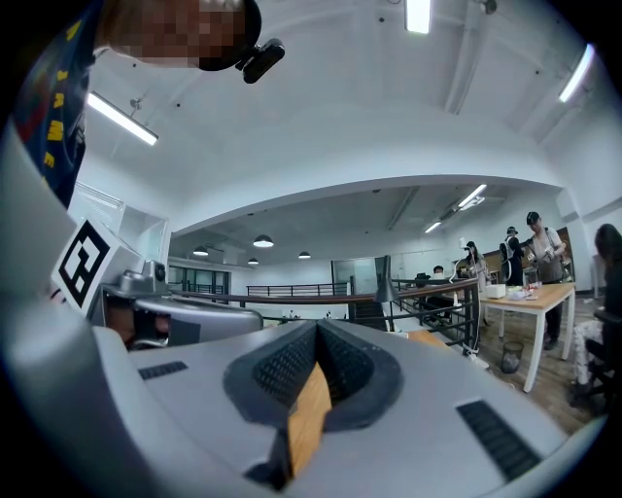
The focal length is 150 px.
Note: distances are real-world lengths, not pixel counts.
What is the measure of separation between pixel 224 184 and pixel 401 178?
8.359 ft

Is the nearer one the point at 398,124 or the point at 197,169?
the point at 398,124

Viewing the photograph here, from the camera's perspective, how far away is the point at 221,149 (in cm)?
228.6

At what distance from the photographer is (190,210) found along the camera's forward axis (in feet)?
7.415

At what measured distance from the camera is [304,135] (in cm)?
180.4

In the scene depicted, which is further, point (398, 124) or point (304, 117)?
point (304, 117)

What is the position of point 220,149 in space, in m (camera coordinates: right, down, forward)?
(-1.945, -1.971, 2.281)

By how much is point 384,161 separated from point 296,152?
1.138 m

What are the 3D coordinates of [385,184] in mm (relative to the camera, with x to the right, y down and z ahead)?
(752, -707, 1469)

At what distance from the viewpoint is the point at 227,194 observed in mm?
1981

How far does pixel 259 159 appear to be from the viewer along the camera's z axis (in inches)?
76.87

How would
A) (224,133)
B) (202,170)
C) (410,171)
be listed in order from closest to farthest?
(410,171), (224,133), (202,170)

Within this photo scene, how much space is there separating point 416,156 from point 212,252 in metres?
6.409

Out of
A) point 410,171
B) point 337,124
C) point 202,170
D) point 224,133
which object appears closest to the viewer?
point 410,171

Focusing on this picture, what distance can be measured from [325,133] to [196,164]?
2953 mm

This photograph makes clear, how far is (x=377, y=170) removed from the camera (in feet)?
4.686

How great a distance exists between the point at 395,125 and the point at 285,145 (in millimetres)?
1569

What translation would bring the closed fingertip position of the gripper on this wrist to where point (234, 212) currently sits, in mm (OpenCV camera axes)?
(-1183, -562, 1804)

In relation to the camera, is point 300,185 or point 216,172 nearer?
point 300,185

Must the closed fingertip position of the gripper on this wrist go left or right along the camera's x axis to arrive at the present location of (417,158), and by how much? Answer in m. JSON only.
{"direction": "right", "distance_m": 1.161}

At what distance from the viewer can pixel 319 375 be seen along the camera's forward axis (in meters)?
0.496

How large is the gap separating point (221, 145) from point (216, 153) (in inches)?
8.43

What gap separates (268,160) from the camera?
6.180 ft

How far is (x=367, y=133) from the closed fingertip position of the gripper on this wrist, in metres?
2.225

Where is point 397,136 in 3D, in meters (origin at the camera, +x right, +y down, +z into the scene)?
(1.011, -1.419, 1.465)

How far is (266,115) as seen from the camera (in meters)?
1.846
